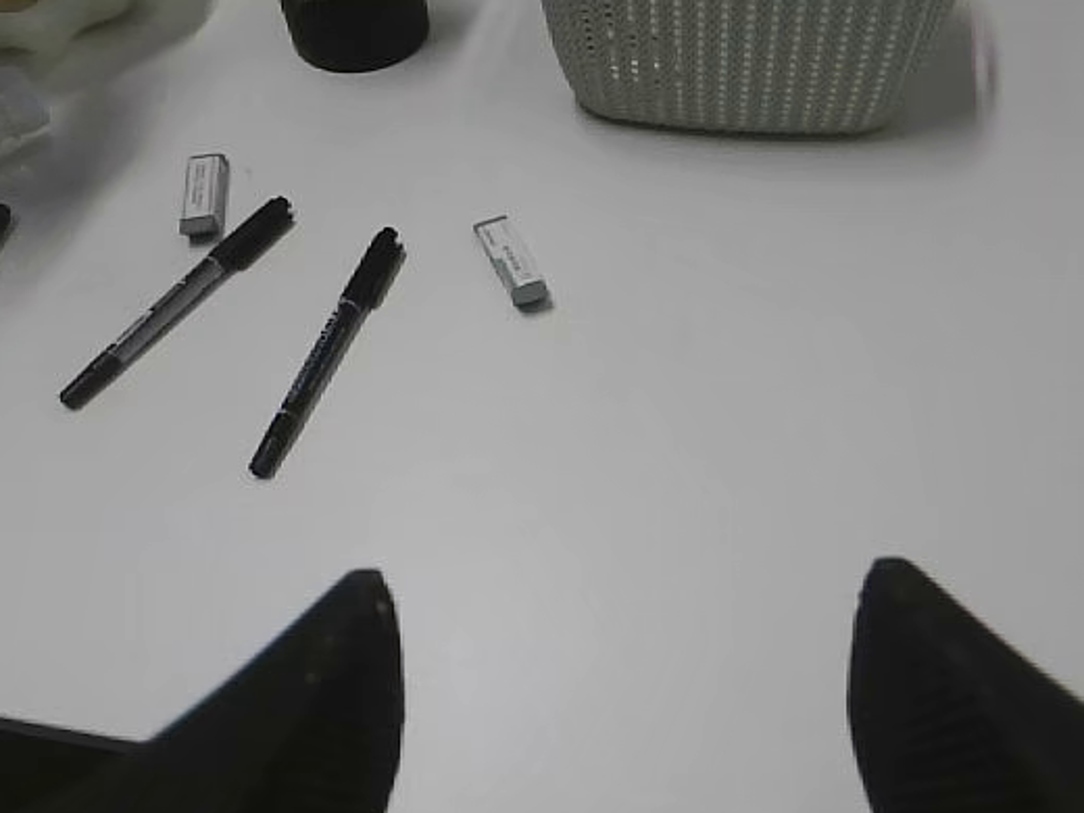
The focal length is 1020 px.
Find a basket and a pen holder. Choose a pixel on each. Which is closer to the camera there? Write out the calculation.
Basket: at (682, 51), depth ~ 48.1 cm
Pen holder: at (357, 23), depth ~ 55.1 cm
Depths: 48.1 < 55.1
Answer: basket
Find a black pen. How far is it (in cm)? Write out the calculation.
Pixel: (259, 232)
Edges: (61, 401), (290, 207)
Size in pixels = sqrt((290 - 61)**2 + (401 - 207)**2) = 300 px
True size ~ 13.3 cm
Distance = focal length * true size / size in pixels = 1020 * 13.3 / 300 = 45.2 cm
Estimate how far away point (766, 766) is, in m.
0.335
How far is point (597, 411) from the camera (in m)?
0.422
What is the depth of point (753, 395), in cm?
42.6
